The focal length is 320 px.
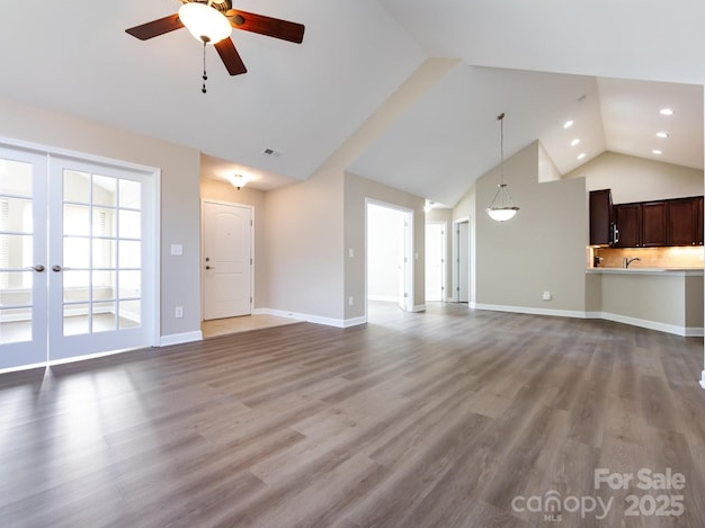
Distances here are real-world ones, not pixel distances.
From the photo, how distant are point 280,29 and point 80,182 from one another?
9.23ft

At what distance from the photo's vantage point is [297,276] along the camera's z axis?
5957 mm

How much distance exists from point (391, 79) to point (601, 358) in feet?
14.2

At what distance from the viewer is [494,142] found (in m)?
6.29

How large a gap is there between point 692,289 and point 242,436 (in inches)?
252

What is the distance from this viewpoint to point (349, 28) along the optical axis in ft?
11.4

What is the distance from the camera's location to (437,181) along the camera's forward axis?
6.80 m

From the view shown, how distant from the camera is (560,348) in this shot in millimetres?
4060

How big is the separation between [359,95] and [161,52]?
7.75 ft

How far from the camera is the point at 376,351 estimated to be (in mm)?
3789

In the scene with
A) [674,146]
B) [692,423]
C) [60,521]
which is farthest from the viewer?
[674,146]

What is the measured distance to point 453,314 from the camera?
21.6 ft

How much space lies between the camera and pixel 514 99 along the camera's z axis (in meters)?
5.16

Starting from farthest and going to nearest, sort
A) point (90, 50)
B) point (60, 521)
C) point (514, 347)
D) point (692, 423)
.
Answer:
1. point (514, 347)
2. point (90, 50)
3. point (692, 423)
4. point (60, 521)

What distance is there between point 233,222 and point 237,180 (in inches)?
39.2

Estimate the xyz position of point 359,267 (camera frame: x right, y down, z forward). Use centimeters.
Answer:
(13, 6, 560)

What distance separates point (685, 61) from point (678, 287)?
3.98 metres

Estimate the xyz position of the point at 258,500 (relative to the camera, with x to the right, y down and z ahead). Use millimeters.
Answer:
(-413, 1039, 1394)

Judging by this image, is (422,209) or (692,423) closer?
(692,423)

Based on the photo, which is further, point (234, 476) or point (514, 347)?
point (514, 347)

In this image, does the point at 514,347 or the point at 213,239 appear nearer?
the point at 514,347

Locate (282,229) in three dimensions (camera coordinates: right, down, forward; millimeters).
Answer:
(-1385, -684, 6257)

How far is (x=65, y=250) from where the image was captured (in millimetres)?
3350
